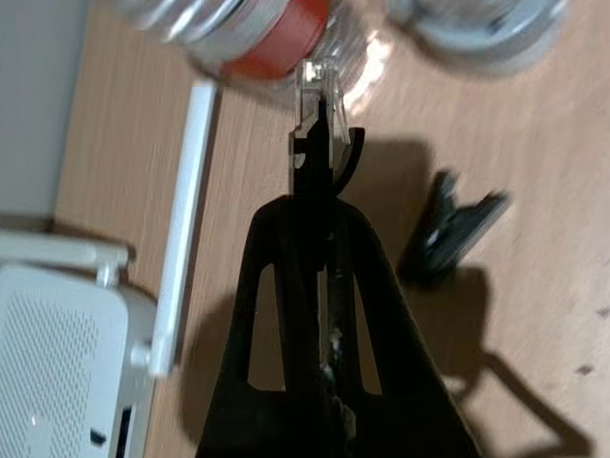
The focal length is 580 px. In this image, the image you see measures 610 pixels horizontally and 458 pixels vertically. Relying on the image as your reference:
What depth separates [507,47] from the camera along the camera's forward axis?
25.5 centimetres

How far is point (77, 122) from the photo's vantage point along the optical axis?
1.338 feet

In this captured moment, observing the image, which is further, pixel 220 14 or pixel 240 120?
pixel 240 120

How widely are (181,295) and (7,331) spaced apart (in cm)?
13.7

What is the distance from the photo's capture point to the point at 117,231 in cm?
38.2

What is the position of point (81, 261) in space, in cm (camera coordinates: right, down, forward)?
(-14.3, 2.1, 35.6)

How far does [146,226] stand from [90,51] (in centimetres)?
14.0

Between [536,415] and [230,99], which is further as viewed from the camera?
[230,99]

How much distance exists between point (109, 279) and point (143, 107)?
0.12m

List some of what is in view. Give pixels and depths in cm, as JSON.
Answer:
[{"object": "router", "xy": [46, 395], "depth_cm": 35.8}]

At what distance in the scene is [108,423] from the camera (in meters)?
0.33

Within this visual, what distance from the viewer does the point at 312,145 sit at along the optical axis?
118 mm

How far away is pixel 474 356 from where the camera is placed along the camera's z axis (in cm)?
27.6

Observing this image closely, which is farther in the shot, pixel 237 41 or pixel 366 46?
pixel 366 46

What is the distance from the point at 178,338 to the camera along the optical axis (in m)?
0.35

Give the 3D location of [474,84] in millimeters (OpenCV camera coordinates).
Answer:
(80, -69, 286)

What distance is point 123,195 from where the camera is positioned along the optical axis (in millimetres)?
382

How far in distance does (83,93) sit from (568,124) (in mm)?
313
